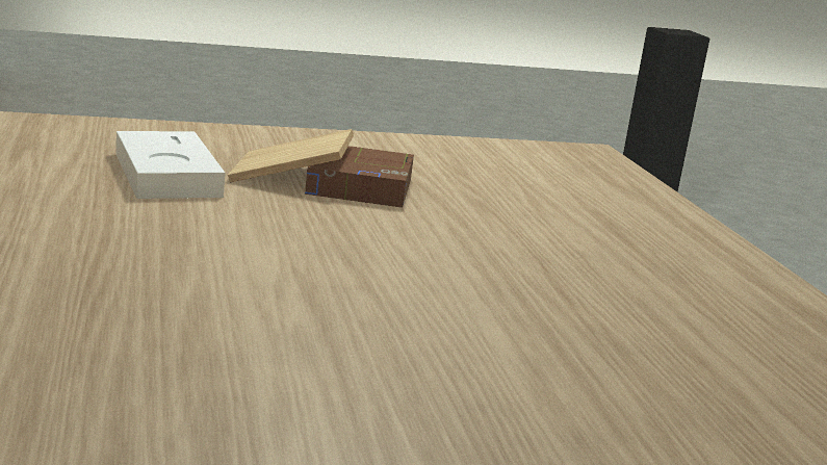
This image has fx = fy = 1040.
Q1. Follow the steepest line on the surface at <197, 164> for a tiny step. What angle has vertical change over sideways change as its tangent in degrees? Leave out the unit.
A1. 0

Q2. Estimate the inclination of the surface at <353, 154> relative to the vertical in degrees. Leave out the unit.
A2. 90

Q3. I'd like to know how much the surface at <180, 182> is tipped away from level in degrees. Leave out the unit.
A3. 90

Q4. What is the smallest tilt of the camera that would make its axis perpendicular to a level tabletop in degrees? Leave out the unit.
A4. 70

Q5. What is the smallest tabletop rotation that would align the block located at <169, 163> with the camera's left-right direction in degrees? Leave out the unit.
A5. 67

